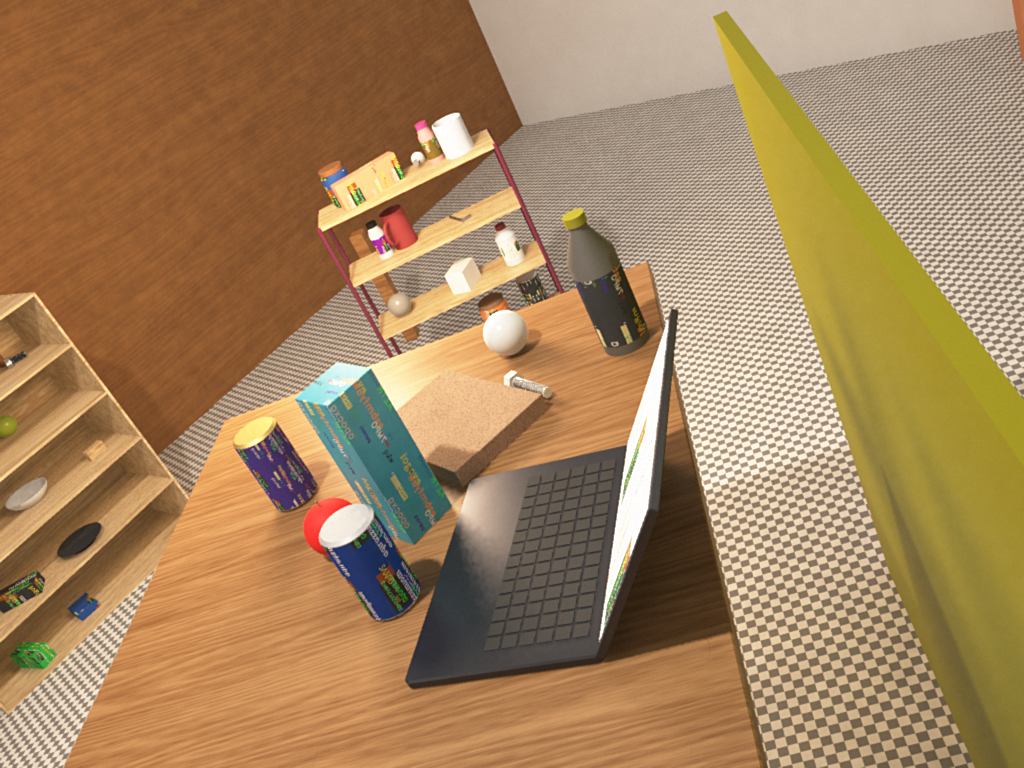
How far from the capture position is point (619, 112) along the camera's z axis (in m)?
4.766

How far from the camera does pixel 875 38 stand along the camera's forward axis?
397.4 centimetres

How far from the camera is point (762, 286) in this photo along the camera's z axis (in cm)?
293.9

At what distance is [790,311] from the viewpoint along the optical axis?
2.770 metres

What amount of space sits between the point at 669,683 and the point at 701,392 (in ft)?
5.896

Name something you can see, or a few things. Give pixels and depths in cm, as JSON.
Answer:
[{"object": "ball", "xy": [505, 333], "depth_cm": 146.4}, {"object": "bolt", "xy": [526, 384], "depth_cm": 137.9}]

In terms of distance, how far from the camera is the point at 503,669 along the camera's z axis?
0.969m

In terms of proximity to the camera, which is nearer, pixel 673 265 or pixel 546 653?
pixel 546 653

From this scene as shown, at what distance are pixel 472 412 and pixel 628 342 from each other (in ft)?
0.755

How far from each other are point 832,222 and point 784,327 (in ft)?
6.125

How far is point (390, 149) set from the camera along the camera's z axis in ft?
14.969

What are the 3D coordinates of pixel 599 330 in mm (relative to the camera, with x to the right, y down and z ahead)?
(118, -72, 1366)

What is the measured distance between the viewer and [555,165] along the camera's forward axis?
4532mm

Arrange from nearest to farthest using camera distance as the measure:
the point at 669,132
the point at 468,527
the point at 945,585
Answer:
the point at 945,585 < the point at 468,527 < the point at 669,132

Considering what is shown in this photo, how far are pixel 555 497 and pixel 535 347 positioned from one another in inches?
15.29

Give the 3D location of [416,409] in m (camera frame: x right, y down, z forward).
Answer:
(-0.135, 0.036, 1.436)

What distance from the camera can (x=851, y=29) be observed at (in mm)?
4002

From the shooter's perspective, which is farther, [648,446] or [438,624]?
[438,624]
